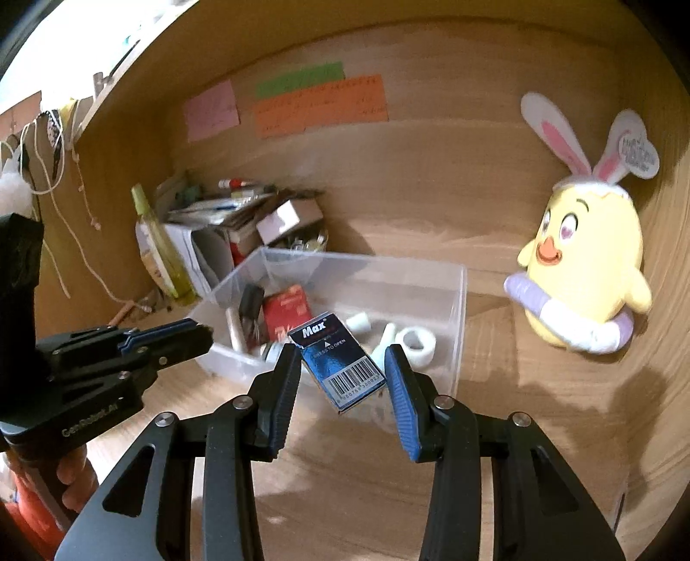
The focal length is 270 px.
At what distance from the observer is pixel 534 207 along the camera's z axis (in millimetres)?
266

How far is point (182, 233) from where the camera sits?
319 mm

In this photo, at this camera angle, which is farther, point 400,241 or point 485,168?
point 400,241

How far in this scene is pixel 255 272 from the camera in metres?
0.337

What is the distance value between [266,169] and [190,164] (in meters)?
0.202

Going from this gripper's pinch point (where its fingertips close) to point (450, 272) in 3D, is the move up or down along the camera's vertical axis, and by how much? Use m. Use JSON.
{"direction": "up", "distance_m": 0.051}

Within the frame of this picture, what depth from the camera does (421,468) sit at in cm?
16.9

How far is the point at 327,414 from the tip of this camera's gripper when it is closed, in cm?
12.0

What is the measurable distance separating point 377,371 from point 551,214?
0.240 meters

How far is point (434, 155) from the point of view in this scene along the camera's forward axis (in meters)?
0.290

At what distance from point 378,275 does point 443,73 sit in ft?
0.850

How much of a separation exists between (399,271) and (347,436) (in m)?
0.173

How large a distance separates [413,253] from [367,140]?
0.178 meters

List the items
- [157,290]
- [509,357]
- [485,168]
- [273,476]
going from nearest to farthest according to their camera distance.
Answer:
[273,476] < [509,357] < [485,168] < [157,290]

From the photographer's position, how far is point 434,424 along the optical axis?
0.071 m

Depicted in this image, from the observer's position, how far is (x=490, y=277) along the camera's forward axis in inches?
13.34

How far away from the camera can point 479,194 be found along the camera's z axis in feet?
0.968

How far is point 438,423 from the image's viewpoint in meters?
0.071

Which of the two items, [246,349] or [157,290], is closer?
[246,349]

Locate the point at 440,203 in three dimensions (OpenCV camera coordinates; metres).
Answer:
(0.134, -0.111, 0.326)

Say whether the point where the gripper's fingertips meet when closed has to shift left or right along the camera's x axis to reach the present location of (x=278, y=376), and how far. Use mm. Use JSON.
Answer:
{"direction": "left", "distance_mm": 24}

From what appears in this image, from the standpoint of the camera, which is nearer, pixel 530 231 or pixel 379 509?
pixel 379 509

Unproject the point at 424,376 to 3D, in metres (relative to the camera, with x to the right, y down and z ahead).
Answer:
(0.032, 0.034, 0.092)

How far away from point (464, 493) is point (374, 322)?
270mm

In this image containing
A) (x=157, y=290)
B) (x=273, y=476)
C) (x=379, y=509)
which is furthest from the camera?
(x=157, y=290)

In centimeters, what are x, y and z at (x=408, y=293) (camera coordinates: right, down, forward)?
(7.6, 0.8, 29.1)

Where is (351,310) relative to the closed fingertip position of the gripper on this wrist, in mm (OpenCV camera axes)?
(13, -6, 204)
